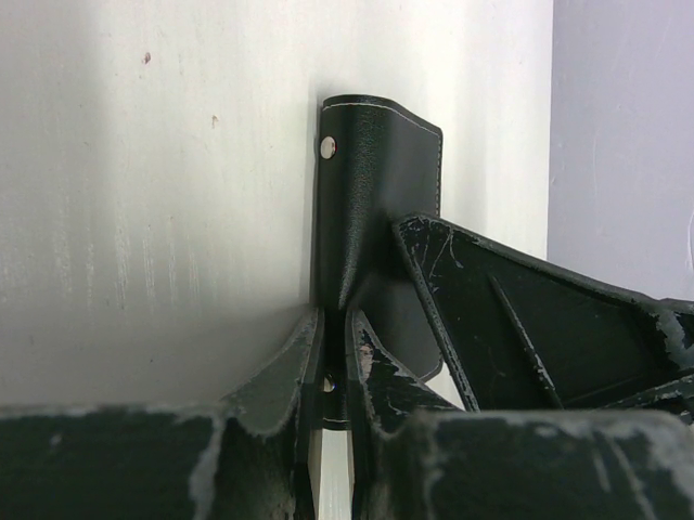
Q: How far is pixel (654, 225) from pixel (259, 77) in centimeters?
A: 52.8
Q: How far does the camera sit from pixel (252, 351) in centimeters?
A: 13.0
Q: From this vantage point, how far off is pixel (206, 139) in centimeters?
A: 11.3
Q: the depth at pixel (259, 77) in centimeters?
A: 12.7
